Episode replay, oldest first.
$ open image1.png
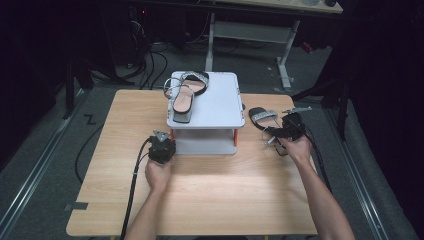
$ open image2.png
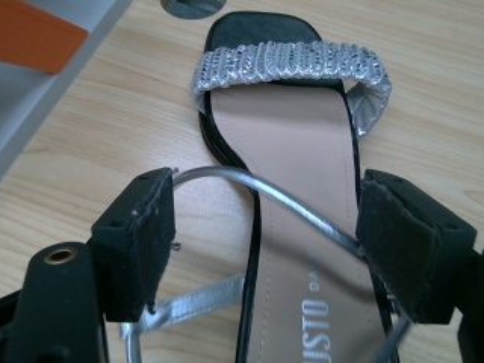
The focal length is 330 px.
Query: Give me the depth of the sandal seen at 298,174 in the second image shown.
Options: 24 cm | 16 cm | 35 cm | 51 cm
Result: 16 cm
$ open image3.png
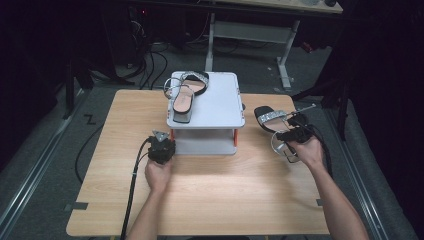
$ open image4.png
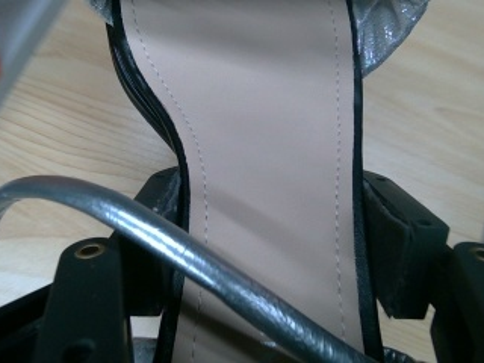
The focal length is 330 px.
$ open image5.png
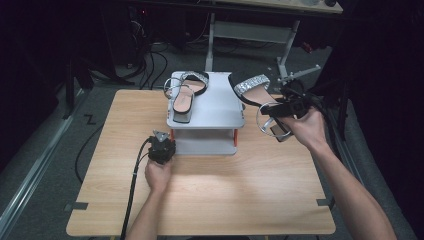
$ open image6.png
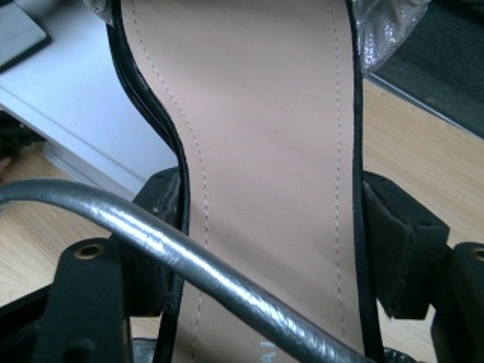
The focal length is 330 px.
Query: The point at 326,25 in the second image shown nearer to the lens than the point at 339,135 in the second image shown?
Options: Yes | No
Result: No
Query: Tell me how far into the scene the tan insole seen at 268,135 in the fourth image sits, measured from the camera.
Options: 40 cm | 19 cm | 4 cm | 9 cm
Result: 9 cm
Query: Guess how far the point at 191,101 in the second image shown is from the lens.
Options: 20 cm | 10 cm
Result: 20 cm
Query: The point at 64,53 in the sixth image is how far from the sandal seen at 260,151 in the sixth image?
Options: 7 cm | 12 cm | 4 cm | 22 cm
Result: 22 cm
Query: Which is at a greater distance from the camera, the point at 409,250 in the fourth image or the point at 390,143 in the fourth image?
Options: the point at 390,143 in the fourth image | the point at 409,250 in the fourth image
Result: the point at 390,143 in the fourth image
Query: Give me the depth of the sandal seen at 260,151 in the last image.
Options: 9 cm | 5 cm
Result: 9 cm
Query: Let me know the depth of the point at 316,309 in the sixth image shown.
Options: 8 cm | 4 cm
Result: 8 cm
